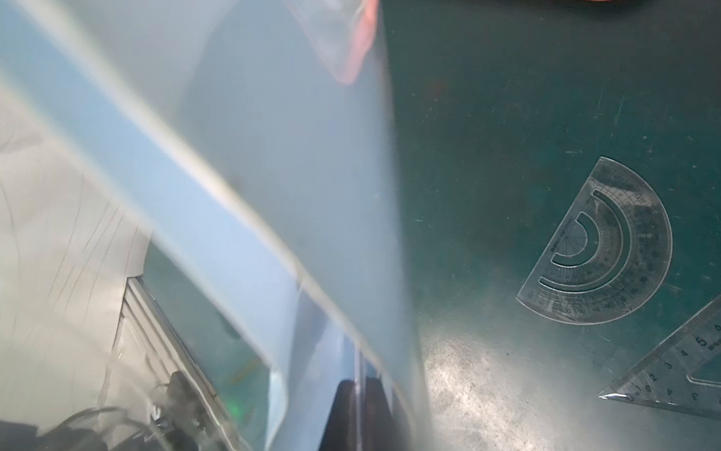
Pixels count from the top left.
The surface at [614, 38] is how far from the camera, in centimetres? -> 20.4 cm
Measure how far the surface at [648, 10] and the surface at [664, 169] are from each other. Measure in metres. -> 0.087 m
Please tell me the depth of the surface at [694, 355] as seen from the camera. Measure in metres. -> 0.188 m
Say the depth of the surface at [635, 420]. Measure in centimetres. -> 20.3 cm
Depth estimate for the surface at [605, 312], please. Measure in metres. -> 0.209 m
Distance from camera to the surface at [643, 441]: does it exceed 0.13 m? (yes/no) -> Yes
